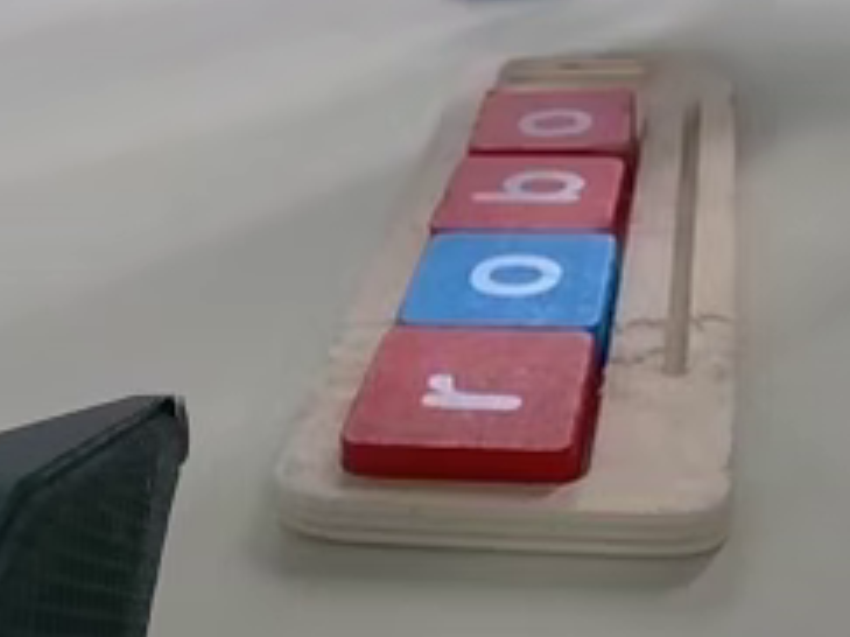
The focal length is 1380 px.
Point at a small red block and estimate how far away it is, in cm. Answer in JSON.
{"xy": [456, 404], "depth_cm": 18.4}
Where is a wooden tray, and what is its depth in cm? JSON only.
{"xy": [648, 498], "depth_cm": 17.2}
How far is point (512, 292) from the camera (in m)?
0.208
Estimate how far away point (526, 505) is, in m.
0.174
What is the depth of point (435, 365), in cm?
19.2
